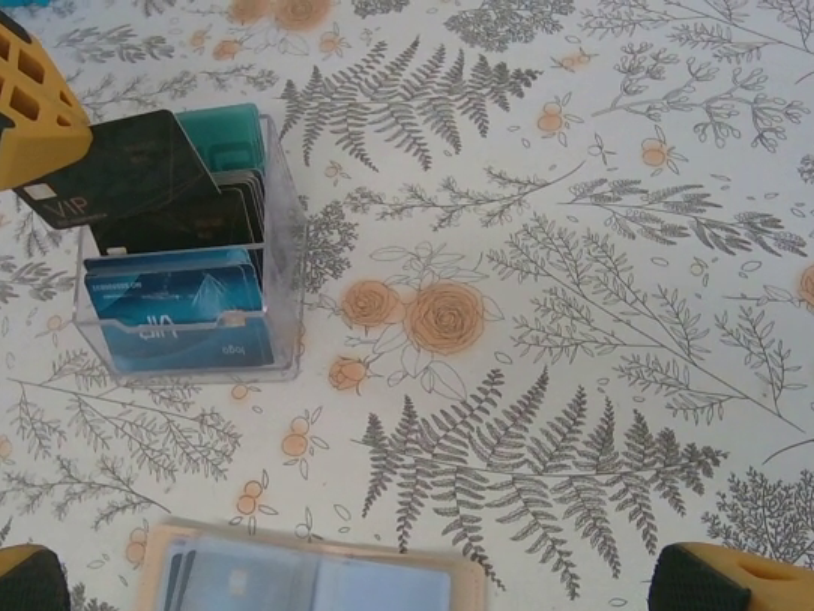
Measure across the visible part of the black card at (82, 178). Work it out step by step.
True span ~ 7.8 cm
Edges: (18, 194), (196, 150)
Span in the image = sqrt((196 - 18)**2 + (194 - 150)**2) = 183 px
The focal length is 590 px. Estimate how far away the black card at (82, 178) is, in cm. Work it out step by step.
Depth = focal length * true span / span in the image = 590 * 7.8 / 183 = 25.1 cm
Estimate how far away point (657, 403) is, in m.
0.27
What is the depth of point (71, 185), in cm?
24.9
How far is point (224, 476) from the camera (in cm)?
29.7
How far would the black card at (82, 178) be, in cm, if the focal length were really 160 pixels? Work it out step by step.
Depth = focal length * true span / span in the image = 160 * 7.8 / 183 = 6.8 cm
